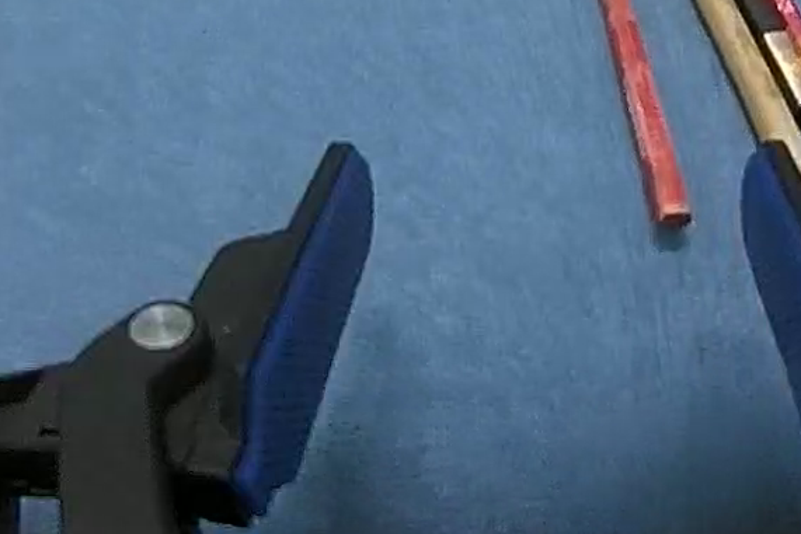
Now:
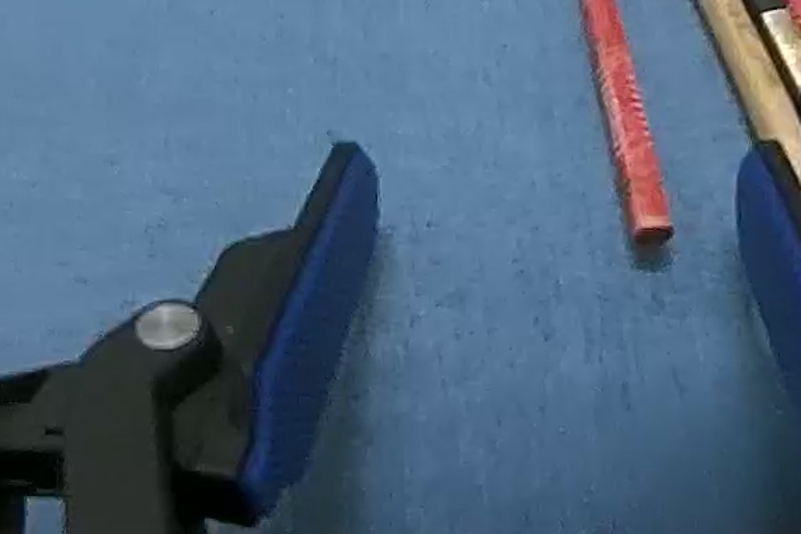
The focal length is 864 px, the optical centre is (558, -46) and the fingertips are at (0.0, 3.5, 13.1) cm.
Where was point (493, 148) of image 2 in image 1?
[533, 147]
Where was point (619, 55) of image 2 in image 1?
[641, 69]
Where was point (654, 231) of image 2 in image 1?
[674, 218]
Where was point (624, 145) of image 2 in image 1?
[649, 146]
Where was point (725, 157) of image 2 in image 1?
[733, 158]
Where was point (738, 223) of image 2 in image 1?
[743, 219]
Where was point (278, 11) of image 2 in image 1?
[328, 26]
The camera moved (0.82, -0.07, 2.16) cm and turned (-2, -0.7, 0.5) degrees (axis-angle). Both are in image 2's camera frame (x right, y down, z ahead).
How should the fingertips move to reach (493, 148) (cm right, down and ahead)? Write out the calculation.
Match in image 1: (533, 147)
Lens distortion: small
With the camera's turn undone = (533, 147) rotated by (2, 0.7, -0.5) degrees = (545, 116)
Shift in x = 545 - 493 = 52 px
Pixels from centre = 545 - 558 = -13 px
Depth = (focal length · move right - pixels from centre · move ahead) / shift = (864 · 0.82 - (-13) · 2.16) / 52 = (708.48 - (-28.08)) / 52 = 736.56 / 52 = 14.2 cm
Right of the camera = (x - centre x) · depth / focal length = (493 - 558) · 14.2 / 864 = -1.1 cm
Down from the camera = (y - centre y) · depth / focal length = (148 - (-46)) · 14.2 / 864 = 3.2 cm
From the fingertips = (right, down, depth) - fingertips = (-1.1, 3.2, 14.2) - (0.0, 3.5, 13.1) = (-1.1, -0.3, 1.1) cm
Would closing now pinch that exact spot? maybe
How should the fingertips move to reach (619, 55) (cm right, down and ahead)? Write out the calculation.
Match in image 1: (641, 69)
Lens distortion: small
With the camera's turn undone = (641, 69) rotated by (2, 0.7, -0.5) degrees = (652, 38)
Shift in x = 652 - 619 = 33 px
Pixels from centre = 652 - 558 = 94 px
Depth = (focal length · move right - pixels from centre · move ahead) / shift = (864 · 0.82 - 94 · 2.16) / 33 = (708.48 - 203.04) / 33 = 505.44 / 33 = 15.3 cm
Right of the camera = (x - centre x) · depth / focal length = (619 - 558) · 15.3 / 864 = 1.1 cm
Down from the camera = (y - centre y) · depth / focal length = (55 - (-46)) · 15.3 / 864 = 1.8 cm
From the fingertips = (right, down, depth) - fingertips = (1.1, 1.8, 15.3) - (0.0, 3.5, 13.1) = (1.1, -1.7, 2.2) cm
Would closing now pinch that exact spot? no
